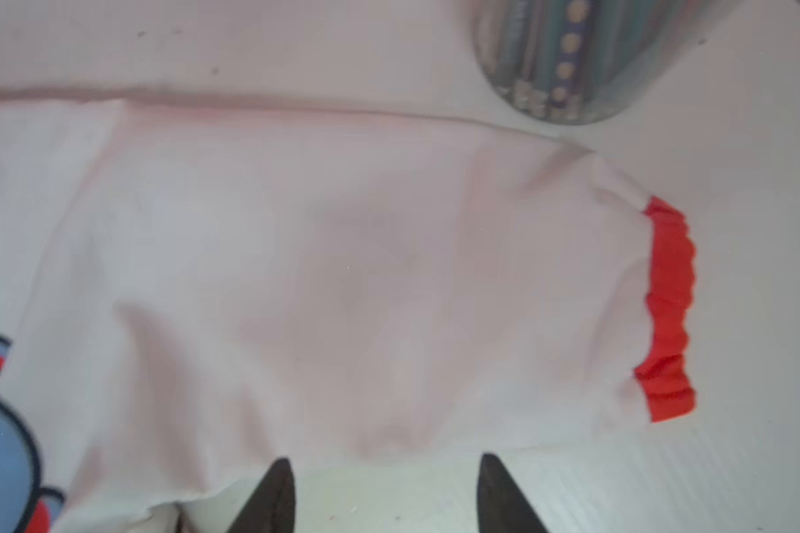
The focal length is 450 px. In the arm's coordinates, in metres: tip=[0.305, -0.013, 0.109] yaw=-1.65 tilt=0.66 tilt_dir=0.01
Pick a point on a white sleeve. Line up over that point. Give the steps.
White sleeve: at (325, 271)
Going straight down, the gripper lands at: (410, 407)
Error right in the image ≈ -0.038 m
Error up in the image ≈ 0.052 m
Image right, in the arm's axes = (cos(yaw), sin(yaw)) = (cos(-1.65), sin(-1.65)) = (-0.079, -0.997)
Image up, in the arm's axes = (-sin(yaw), cos(yaw)) = (0.997, -0.079)
Move = error right * image right + error up * image up = -0.038 * (-0.079, -0.997) + 0.052 * (0.997, -0.079) = (0.055, 0.034) m
New position = tip + move = (0.305, -0.013) + (0.055, 0.034) = (0.360, 0.021) m
Length of the move = sqrt(0.055^2 + 0.034^2) = 0.065 m
Lined up before moving (within 0.02 m)? 0.065 >= 0.02, so no
